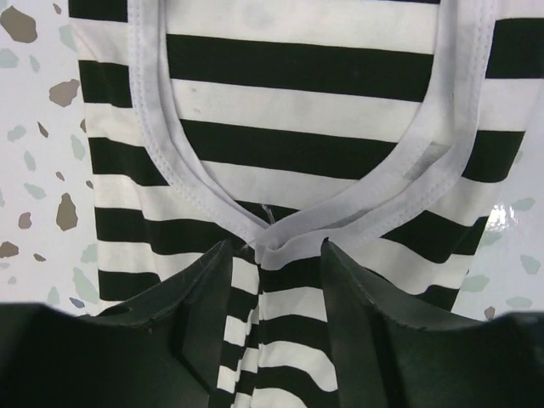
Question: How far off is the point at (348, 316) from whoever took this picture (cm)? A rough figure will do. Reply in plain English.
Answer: The point at (348, 316) sits 10 cm from the camera.

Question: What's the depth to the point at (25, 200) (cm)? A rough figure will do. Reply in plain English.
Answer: The point at (25, 200) lies at roughly 20 cm from the camera.

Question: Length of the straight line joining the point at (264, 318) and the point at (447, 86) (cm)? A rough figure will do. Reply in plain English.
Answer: The distance from the point at (264, 318) to the point at (447, 86) is 15 cm.

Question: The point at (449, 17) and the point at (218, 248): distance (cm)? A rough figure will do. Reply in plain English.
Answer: Measured in 3D, the distance from the point at (449, 17) to the point at (218, 248) is 13 cm.

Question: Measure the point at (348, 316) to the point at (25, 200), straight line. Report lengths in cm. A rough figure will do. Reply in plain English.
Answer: The point at (348, 316) and the point at (25, 200) sit about 21 cm from each other.

